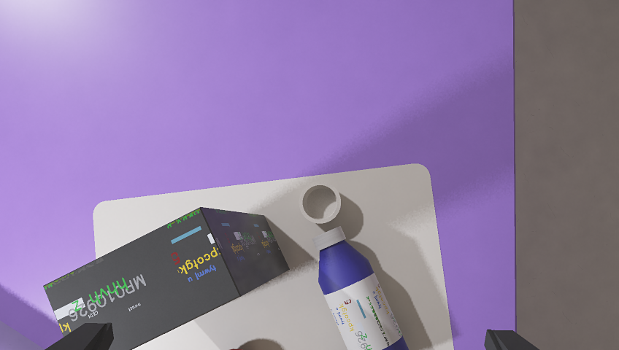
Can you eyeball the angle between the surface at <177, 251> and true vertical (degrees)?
90
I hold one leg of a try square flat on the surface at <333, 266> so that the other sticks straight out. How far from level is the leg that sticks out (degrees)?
60
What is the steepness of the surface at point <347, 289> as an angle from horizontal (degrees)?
4
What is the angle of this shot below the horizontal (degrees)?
82
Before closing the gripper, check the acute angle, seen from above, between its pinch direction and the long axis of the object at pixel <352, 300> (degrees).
65
